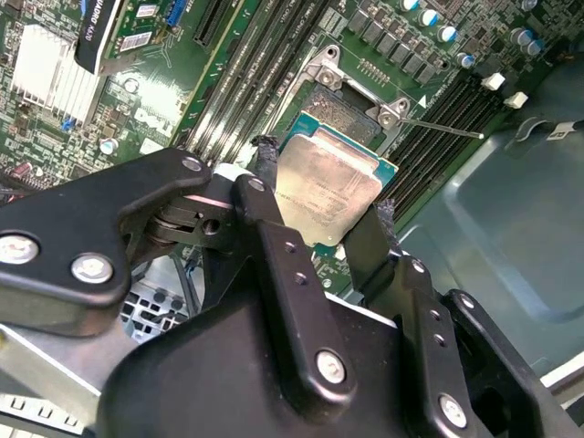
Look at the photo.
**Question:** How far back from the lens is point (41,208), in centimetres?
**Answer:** 6.5 centimetres

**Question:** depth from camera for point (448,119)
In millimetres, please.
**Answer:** 232 millimetres

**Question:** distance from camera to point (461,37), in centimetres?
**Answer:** 20.9 centimetres

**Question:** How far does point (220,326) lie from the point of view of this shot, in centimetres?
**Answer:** 6.6 centimetres

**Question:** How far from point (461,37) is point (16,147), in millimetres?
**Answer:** 293 millimetres

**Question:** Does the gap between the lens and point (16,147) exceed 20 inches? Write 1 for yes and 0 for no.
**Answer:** 0

